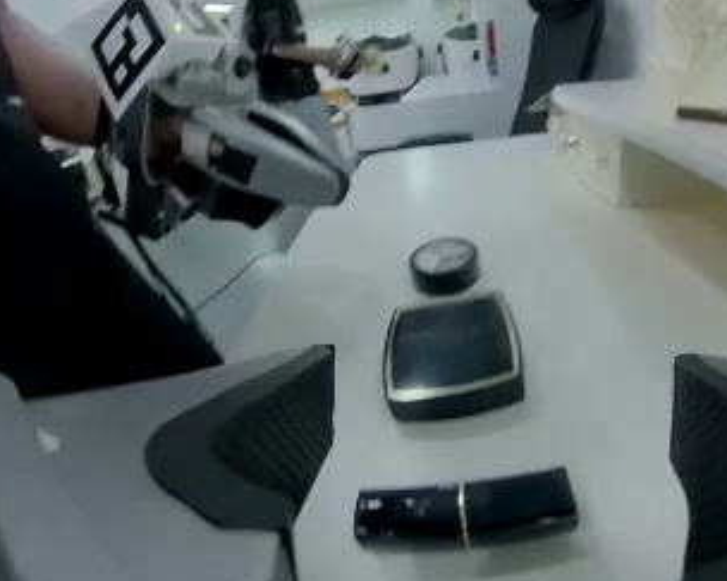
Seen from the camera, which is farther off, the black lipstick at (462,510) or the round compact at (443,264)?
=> round compact
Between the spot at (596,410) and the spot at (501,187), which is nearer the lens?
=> spot at (596,410)
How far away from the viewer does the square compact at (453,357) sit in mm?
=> 172
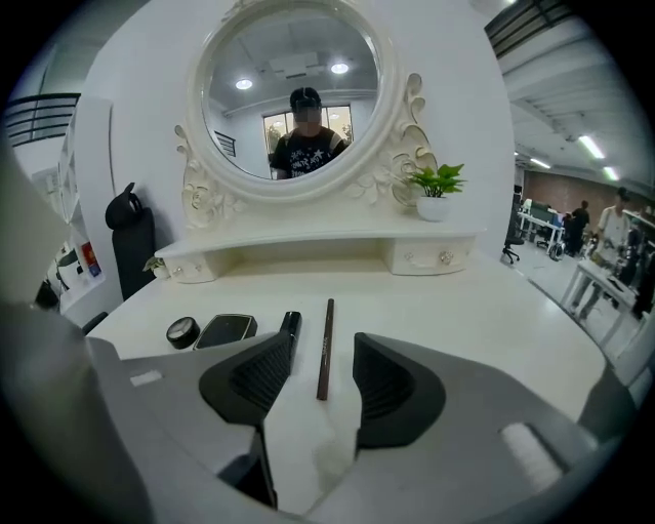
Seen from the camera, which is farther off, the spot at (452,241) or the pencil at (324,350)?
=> spot at (452,241)
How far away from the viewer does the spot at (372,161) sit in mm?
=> 277
